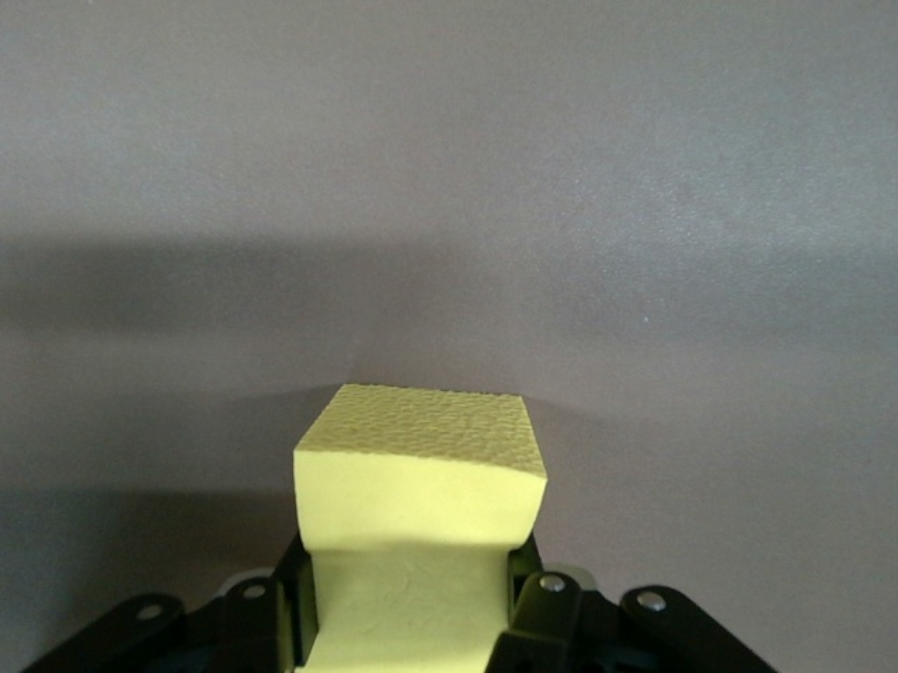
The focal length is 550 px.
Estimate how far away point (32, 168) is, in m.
0.175
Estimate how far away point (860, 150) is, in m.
0.170
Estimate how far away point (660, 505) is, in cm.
19.1
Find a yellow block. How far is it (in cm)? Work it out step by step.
Pixel: (423, 483)
Opposite edges: (300, 528), (531, 528)
Size in pixels = 531 − 300 = 231 px
True size ≈ 5.5 cm
Distance = focal length × true size ÷ size in pixels = 550 × 5.5 ÷ 231 = 13.1 cm
